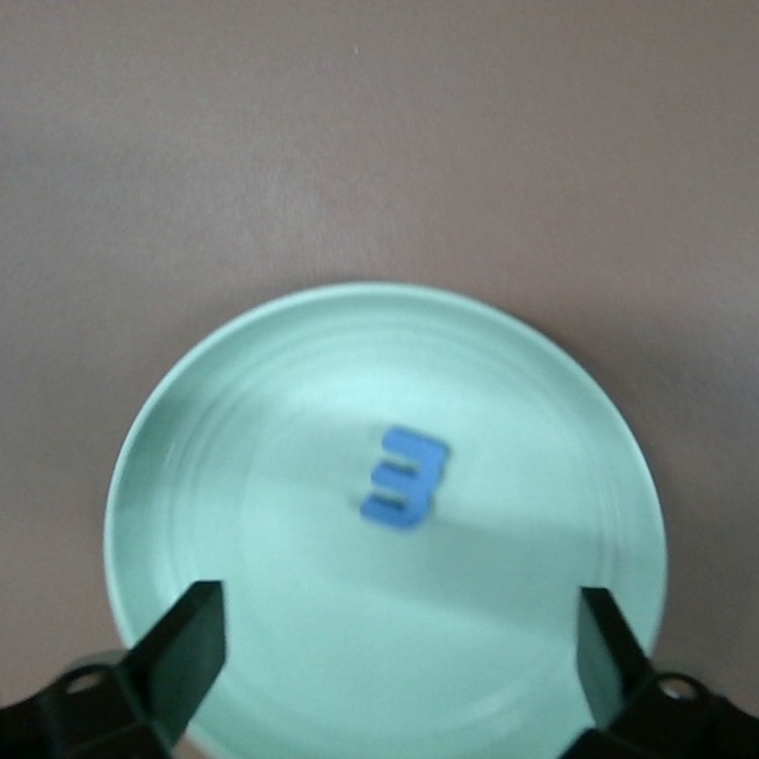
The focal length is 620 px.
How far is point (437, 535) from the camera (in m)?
0.24
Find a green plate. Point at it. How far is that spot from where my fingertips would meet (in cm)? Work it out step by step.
Where the fingertips would meet: at (402, 617), depth ≈ 16.4 cm
Green plate: at (385, 641), depth ≈ 24.3 cm
Forward = object depth − fingertip depth = 24.3 − 16.4 = 7.9 cm
Right of the fingertips ≈ -1.2 cm
Down from the fingertips ≈ 3.9 cm
Distance = √(forward² + right² + down²) = √(7.9² + (-1.2)² + 3.9²) = 8.9 cm
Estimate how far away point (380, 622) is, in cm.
24.2
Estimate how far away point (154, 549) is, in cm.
23.1
